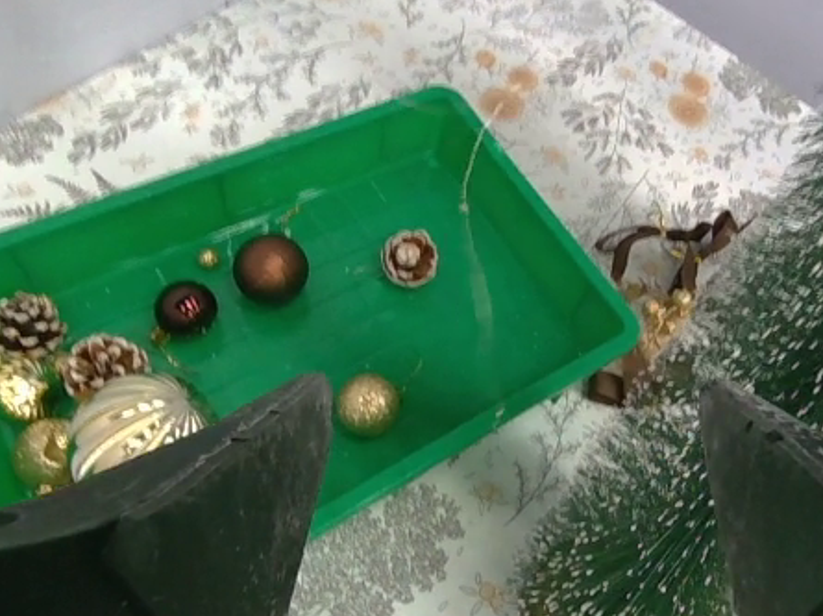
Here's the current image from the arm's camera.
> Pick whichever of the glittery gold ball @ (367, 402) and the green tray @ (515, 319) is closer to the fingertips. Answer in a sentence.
In the comparison of the glittery gold ball @ (367, 402) and the green tray @ (515, 319), the gripper's nearest is the glittery gold ball.
